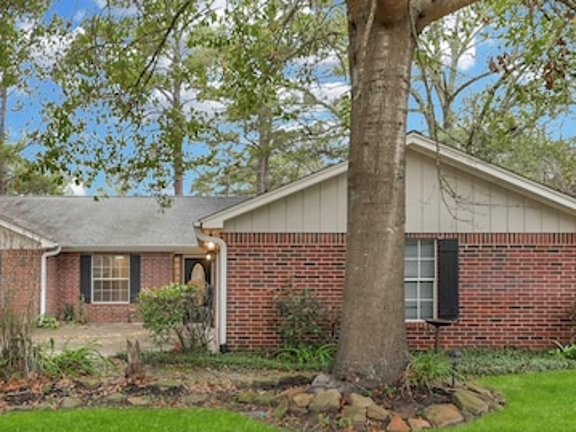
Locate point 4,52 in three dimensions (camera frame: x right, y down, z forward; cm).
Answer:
(-387, -223, 861)

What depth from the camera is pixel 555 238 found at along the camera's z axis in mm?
11228

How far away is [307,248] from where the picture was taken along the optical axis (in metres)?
11.0

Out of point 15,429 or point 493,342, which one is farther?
point 493,342

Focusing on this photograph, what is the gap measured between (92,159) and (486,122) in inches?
534

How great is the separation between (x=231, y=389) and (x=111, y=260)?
11169 millimetres

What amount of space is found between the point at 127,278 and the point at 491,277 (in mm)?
10378

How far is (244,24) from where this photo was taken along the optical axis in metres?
10.5

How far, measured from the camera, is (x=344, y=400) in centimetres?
645

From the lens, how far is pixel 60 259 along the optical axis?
17600mm

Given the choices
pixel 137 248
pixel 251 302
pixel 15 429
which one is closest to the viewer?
pixel 15 429

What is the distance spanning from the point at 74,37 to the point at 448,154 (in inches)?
250

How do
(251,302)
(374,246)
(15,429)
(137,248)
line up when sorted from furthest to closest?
(137,248) > (251,302) > (374,246) > (15,429)

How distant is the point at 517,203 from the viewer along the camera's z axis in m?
11.2

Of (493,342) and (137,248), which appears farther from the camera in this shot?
(137,248)

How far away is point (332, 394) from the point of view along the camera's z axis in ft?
21.1

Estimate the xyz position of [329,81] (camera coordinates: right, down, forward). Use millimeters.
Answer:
(1295, -4262, 20782)

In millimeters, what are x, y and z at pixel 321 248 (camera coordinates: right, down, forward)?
(564, 555, 11056)

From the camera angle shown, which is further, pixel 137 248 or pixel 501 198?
pixel 137 248

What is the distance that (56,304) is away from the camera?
1750 cm

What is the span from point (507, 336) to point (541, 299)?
2.77ft

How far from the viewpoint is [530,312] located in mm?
11220

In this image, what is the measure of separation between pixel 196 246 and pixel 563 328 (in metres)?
9.47
